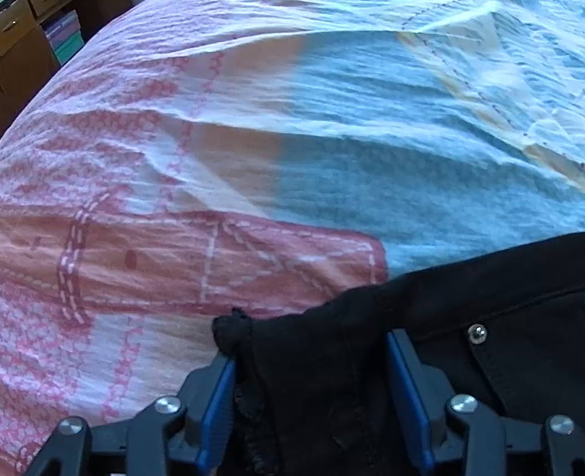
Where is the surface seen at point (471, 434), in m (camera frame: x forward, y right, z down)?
(0.057, 0.038, 0.042)

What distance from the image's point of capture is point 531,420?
0.08m

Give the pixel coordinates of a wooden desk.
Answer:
[10,53]

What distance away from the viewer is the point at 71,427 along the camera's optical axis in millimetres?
61

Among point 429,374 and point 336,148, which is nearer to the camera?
point 429,374

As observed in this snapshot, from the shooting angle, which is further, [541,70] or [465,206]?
[541,70]

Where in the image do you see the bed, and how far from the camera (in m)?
(156, 147), 0.151 m

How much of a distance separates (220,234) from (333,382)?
0.07 meters

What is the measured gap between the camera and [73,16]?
118.6 centimetres

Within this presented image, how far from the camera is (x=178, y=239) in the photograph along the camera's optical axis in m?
0.13

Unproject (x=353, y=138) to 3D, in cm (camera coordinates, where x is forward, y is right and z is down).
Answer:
(15.4, 2.8, -4.6)

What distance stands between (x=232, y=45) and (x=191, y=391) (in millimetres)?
201

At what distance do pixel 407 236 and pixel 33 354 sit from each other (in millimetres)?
158

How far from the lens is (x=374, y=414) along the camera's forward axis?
0.283 feet

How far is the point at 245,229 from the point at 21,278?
107mm

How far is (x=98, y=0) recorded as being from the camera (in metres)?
1.30

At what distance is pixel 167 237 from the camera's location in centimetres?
12.9

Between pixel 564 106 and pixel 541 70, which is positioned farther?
pixel 541 70

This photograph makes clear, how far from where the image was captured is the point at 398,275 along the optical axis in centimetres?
12.0
